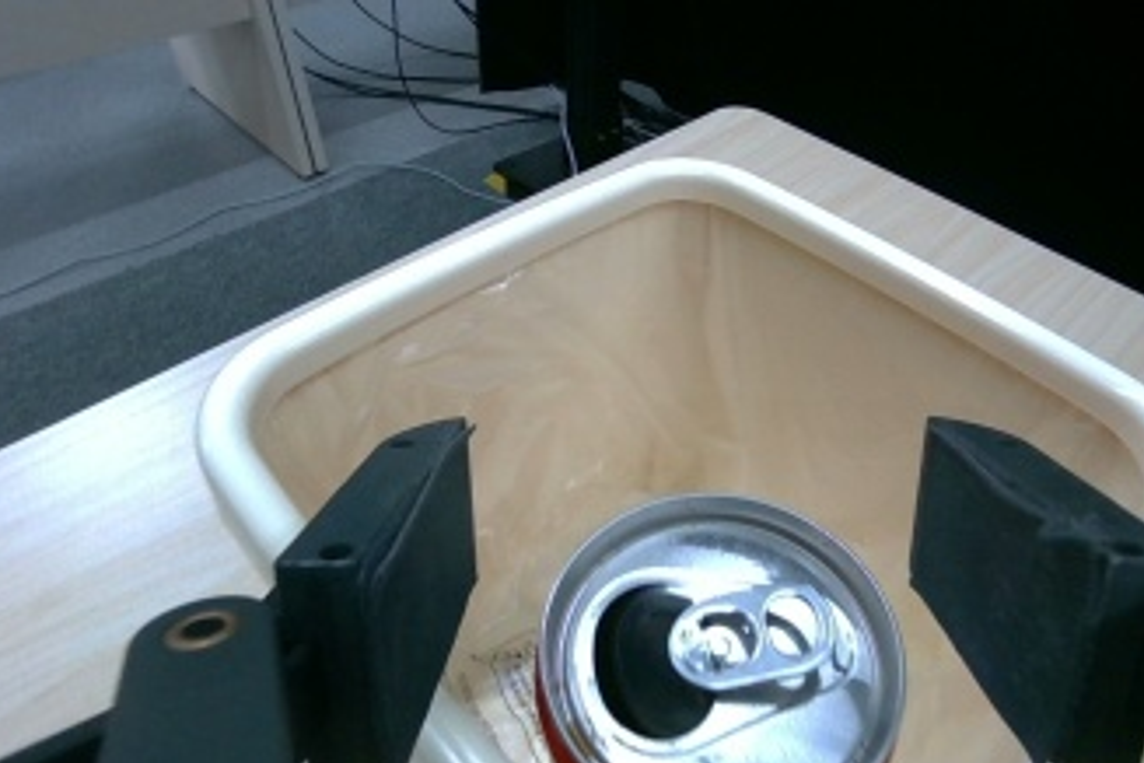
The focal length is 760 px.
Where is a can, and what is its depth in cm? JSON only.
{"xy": [718, 638], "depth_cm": 9.4}
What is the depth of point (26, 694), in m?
0.25
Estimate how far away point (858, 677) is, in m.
0.09
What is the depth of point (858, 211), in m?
0.47
